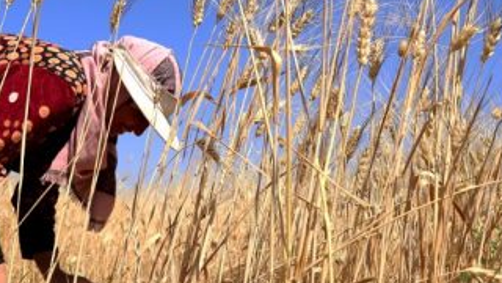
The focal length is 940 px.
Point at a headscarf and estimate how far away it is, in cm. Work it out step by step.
Pixel: (93, 121)
Edge pixels: (90, 228), (138, 38)
Size in the image = sqrt((138 - 90)^2 + (228 - 38)^2) = 196 px
Physical size: about 48.8 cm
Depth = focal length * physical size / size in the image = 940 * 48.8 / 196 = 234.0 cm
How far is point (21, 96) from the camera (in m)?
2.23
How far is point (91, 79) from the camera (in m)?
2.35
